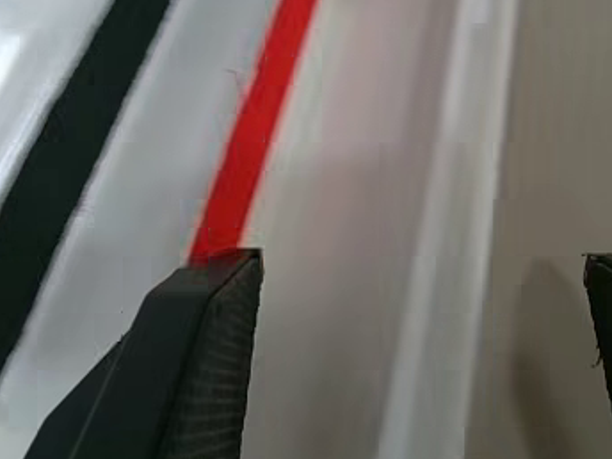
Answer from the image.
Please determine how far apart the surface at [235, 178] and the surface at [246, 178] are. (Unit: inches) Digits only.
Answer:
0.1
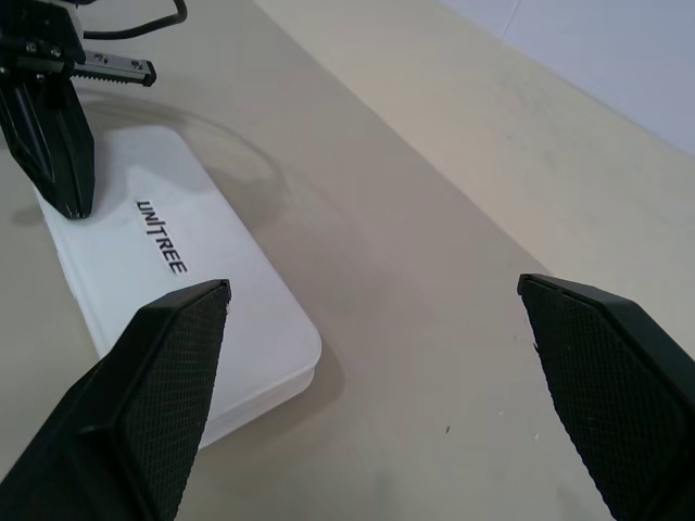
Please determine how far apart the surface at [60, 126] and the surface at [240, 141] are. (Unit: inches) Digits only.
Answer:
5.6
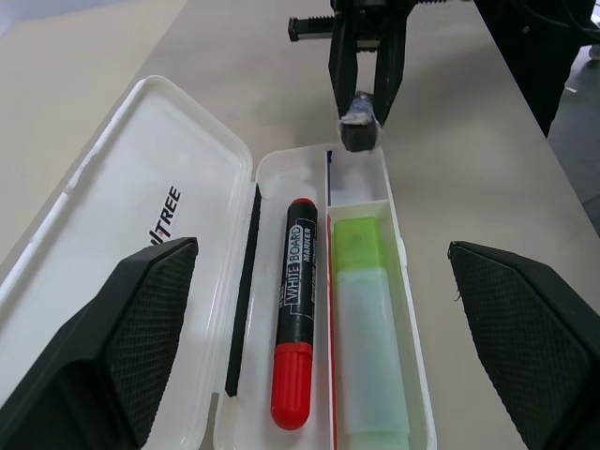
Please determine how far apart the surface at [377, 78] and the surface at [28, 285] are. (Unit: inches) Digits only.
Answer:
7.7
